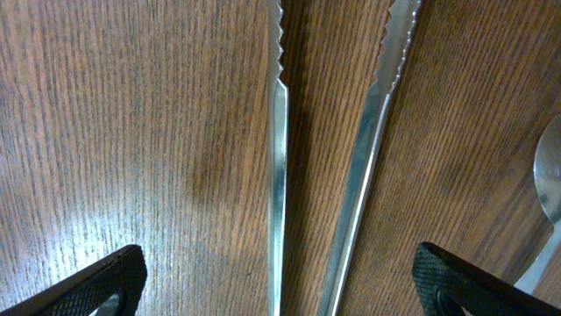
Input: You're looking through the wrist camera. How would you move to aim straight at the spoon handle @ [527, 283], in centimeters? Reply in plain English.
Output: 11.9 centimetres right and 4.2 centimetres down.
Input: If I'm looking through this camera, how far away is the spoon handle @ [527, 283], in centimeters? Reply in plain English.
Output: About 13.6 centimetres from the camera.
